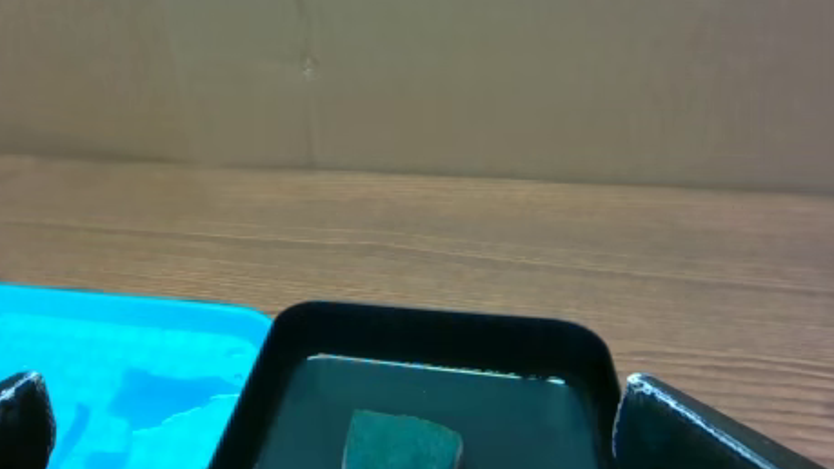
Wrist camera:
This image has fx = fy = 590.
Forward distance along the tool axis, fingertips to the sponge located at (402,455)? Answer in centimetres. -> 12.5
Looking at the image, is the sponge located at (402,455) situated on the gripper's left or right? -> right
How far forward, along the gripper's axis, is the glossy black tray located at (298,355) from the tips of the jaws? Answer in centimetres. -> 21.8
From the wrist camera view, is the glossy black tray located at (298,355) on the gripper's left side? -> yes
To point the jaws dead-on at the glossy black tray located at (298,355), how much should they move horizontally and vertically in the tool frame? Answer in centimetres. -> left by 2.1 and down by 17.5
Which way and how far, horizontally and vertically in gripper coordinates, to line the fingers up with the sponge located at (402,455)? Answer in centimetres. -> right by 3.2 and down by 15.4
